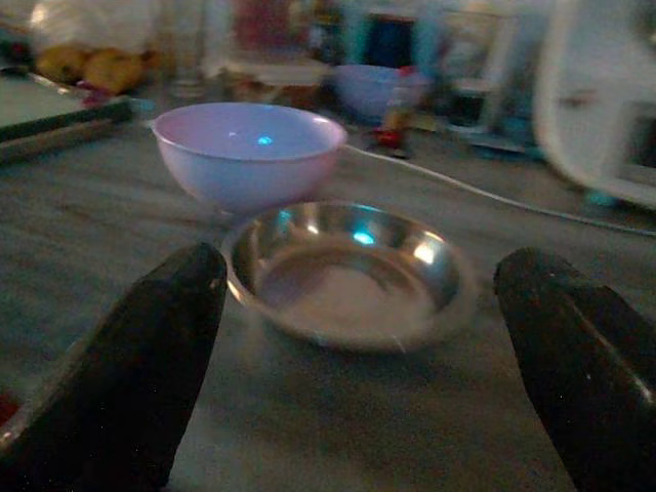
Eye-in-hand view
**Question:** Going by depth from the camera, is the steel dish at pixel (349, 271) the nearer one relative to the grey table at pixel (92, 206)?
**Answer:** Yes

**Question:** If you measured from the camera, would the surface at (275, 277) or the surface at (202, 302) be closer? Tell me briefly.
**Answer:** Looks like the surface at (202, 302).

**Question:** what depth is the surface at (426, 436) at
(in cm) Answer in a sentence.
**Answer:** Its depth is about 16.0 centimetres.

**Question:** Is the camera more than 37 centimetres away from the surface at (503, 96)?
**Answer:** Yes

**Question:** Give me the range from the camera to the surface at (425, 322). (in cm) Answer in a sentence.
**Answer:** I'd say 20.8 centimetres.

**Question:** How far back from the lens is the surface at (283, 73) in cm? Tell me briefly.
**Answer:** Depth: 51.3 centimetres.

